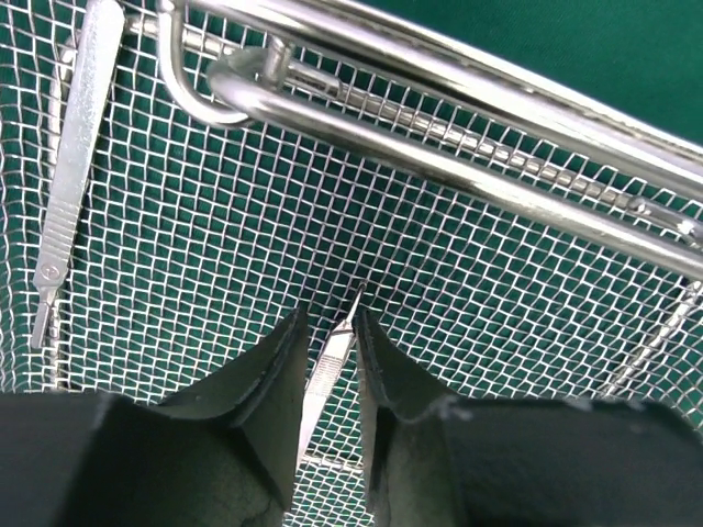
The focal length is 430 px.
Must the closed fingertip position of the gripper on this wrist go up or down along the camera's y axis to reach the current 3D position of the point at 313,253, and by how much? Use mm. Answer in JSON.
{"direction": "up", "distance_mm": 22}

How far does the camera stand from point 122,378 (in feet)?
0.565

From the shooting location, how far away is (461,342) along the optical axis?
6.25 inches

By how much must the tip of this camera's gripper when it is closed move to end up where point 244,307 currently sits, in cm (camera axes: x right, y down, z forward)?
(-3.2, -0.3, 0.4)

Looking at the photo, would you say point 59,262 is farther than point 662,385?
No

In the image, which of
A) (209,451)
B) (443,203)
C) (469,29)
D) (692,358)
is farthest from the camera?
(692,358)

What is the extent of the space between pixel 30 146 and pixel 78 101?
0.023 metres

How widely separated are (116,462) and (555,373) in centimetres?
16.6

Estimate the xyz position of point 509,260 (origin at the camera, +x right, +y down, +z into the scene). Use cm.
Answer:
(5.3, -0.3, 14.2)

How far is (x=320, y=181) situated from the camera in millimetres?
130

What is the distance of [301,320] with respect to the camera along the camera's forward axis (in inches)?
5.17

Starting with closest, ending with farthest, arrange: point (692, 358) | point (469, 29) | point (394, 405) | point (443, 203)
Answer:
point (394, 405)
point (469, 29)
point (443, 203)
point (692, 358)

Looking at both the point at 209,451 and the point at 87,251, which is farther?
the point at 87,251

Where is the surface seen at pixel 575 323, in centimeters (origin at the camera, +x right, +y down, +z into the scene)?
(8.0, 2.0, 15.3)

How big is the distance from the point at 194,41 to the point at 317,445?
6.28 inches

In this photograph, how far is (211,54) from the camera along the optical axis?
0.112m

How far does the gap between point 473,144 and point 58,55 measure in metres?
0.115

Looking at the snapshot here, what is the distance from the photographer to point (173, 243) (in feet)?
0.464

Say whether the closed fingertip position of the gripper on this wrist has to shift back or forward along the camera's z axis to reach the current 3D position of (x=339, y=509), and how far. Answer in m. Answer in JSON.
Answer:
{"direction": "forward", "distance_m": 0.062}

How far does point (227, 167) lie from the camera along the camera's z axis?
0.421ft

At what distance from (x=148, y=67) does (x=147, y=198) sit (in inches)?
1.51

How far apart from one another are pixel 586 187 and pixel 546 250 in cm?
2.3

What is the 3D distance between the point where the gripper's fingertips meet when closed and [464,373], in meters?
0.057

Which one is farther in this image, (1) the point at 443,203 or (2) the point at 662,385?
(2) the point at 662,385

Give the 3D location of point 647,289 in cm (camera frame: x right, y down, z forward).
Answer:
(10.2, 0.7, 14.6)

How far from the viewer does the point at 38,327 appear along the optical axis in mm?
160

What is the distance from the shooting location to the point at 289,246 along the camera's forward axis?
0.141 metres
